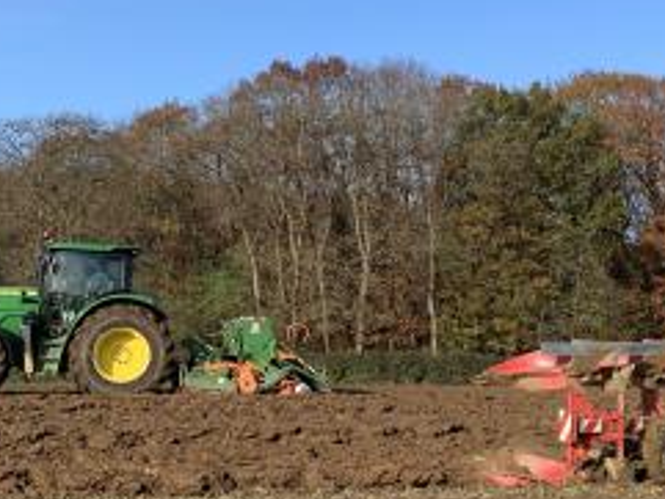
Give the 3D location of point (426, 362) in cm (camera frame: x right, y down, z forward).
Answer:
(220, 265, 3109)

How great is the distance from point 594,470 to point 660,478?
1.75 feet

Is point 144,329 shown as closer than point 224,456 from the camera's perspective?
No

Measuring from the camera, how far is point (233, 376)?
19227 mm

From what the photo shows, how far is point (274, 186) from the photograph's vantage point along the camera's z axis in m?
38.7

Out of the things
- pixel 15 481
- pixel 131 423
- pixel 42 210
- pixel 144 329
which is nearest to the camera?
pixel 15 481

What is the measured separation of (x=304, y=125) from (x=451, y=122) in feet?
14.2

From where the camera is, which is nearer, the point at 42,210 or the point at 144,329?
the point at 144,329

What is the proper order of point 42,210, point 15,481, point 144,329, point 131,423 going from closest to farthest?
point 15,481, point 131,423, point 144,329, point 42,210

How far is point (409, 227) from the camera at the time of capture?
127 feet

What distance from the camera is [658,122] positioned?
40064mm

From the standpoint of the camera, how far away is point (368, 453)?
11.3m

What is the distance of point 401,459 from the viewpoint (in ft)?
35.8

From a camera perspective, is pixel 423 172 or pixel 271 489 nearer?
pixel 271 489

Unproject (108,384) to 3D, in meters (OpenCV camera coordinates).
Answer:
(-2.98, 1.82, 18.26)

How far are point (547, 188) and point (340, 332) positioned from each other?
7366 millimetres

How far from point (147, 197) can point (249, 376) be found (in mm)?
20237

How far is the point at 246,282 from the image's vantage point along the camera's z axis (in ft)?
128

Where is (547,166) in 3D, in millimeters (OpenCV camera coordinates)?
(6316, -2430, 38674)

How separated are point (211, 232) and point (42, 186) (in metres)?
5.17

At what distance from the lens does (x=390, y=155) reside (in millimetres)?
38934

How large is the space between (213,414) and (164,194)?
82.4 feet

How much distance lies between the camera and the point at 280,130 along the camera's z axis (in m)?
38.8
